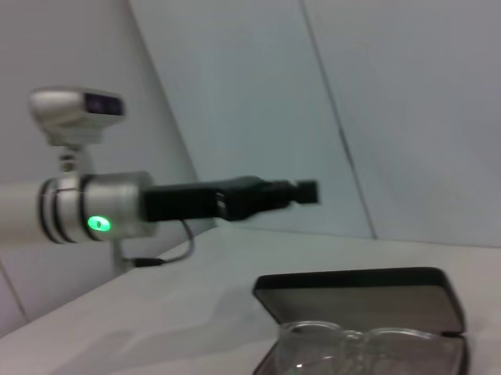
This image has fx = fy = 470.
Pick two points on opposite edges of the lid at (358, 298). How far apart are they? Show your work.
Physical span ≈ 16.6 cm
Endpoints: (253, 294), (458, 302)
Apparent span = √((458 - 253)² + (302 - 294)²) = 205 px
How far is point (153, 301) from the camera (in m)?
0.665
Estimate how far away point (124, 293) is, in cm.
73.0
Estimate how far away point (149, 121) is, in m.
0.862
